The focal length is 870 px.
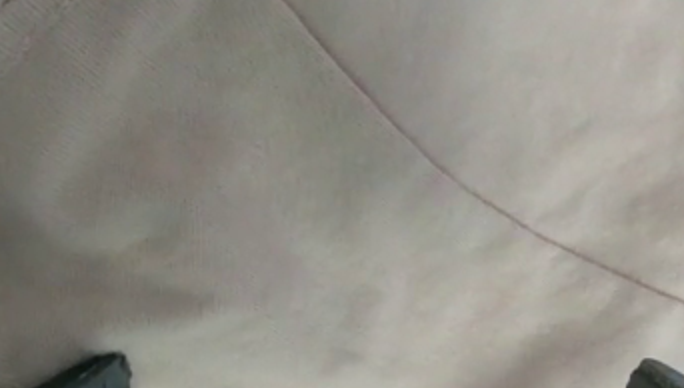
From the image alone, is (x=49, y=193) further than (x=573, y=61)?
No

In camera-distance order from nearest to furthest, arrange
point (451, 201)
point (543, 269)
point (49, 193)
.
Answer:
1. point (49, 193)
2. point (451, 201)
3. point (543, 269)

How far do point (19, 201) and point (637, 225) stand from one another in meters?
0.14

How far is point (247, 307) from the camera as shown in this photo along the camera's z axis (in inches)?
6.01

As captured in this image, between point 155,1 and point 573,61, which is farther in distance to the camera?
point 573,61

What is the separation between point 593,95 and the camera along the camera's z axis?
187 millimetres

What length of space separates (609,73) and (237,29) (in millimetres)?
88

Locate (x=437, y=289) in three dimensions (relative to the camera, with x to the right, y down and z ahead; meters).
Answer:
(0.020, 0.020, 0.180)

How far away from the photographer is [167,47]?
5.34 inches

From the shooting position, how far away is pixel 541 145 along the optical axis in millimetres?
183

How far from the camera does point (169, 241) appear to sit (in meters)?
0.14

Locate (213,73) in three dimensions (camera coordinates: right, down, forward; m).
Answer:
(-0.021, -0.019, 0.142)

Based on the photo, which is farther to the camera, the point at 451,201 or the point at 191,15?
the point at 451,201

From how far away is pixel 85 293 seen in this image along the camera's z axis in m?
0.14

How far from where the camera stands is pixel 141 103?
0.14 m

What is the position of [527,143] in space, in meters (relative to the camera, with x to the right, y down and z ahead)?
(0.039, -0.010, 0.181)

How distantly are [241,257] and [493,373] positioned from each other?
76 mm

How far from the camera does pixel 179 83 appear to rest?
0.14 m

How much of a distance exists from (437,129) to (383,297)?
0.114 feet

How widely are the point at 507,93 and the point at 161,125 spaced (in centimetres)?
7.2

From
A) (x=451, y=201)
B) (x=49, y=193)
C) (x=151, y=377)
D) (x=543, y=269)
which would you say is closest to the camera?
(x=49, y=193)

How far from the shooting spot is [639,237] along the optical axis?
0.674 ft
